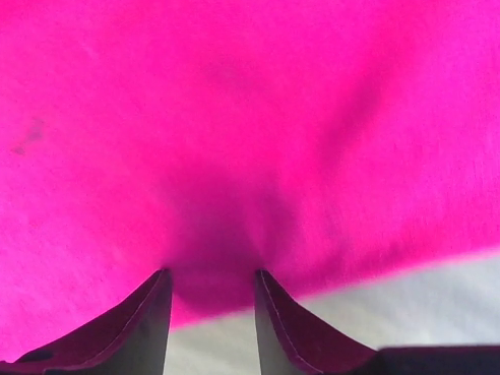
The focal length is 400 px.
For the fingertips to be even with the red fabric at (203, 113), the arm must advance 24 mm.
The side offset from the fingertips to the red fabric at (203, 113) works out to 1 mm left.
